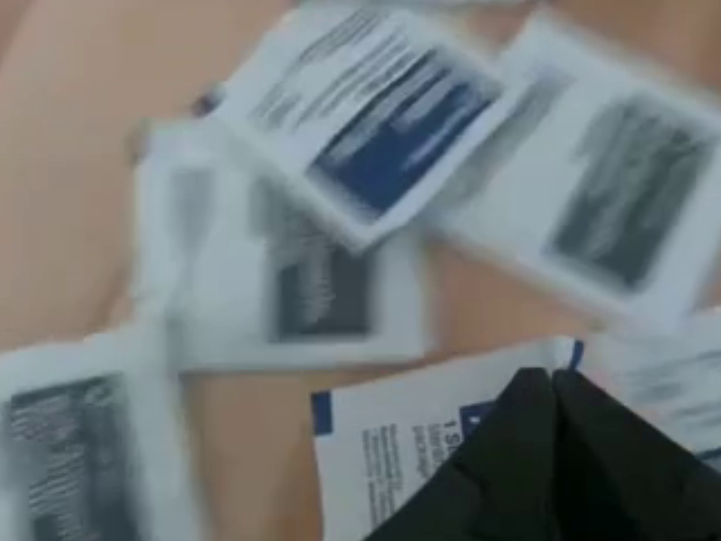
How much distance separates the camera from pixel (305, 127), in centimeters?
15.0 cm.
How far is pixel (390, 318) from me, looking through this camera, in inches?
5.6 in.
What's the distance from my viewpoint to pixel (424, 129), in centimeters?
14.7 cm.
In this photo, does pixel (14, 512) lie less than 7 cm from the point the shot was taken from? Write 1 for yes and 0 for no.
0
